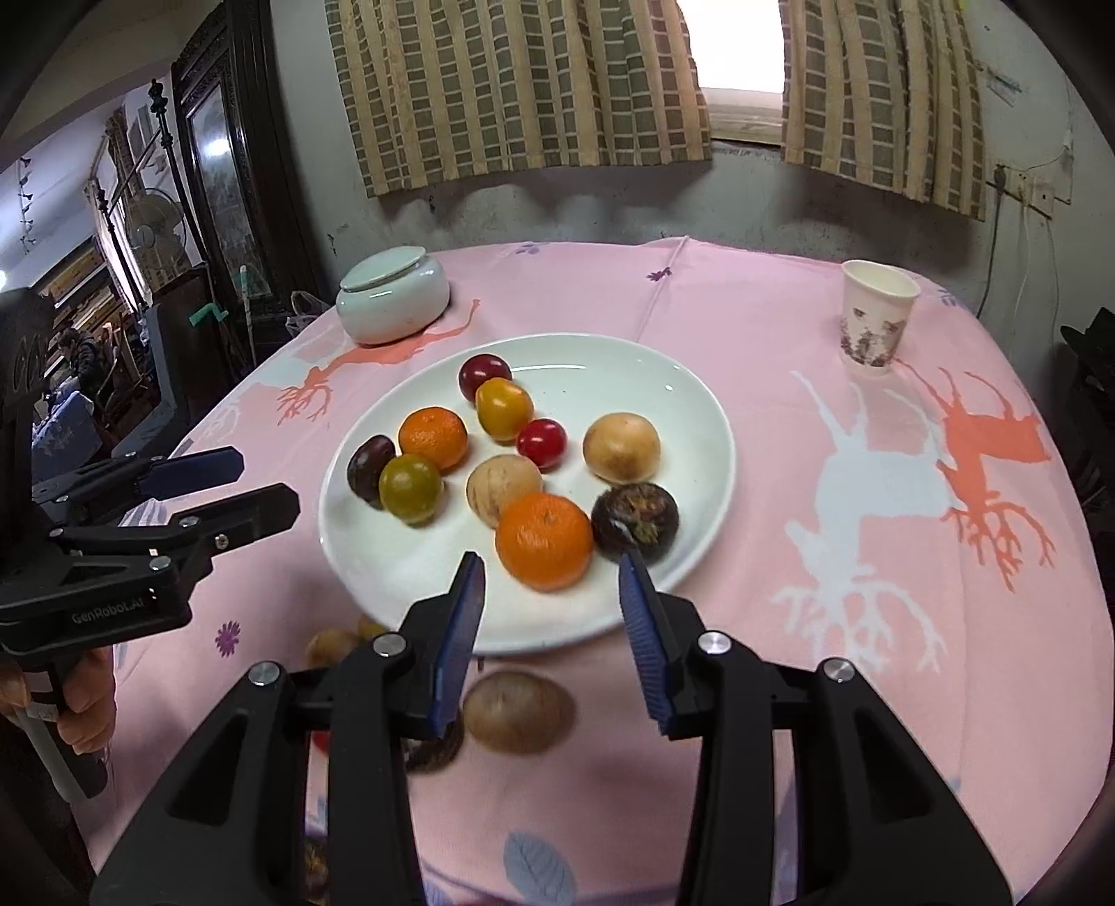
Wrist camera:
Question: How wide is the large orange mandarin near (544, 539), so I know how far to open the claw (centimetres)? Return JSON.
Answer: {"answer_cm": 4.7}

